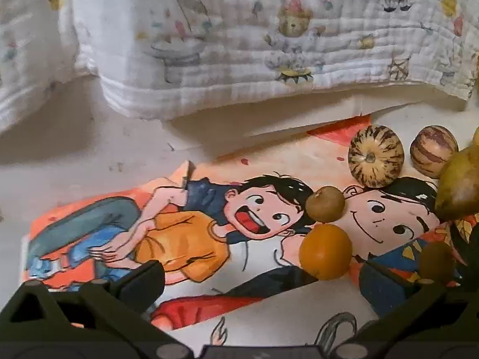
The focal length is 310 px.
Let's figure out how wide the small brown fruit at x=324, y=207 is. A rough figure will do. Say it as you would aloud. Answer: Three centimetres.
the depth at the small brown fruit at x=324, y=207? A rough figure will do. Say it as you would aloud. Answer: Twenty-two centimetres.
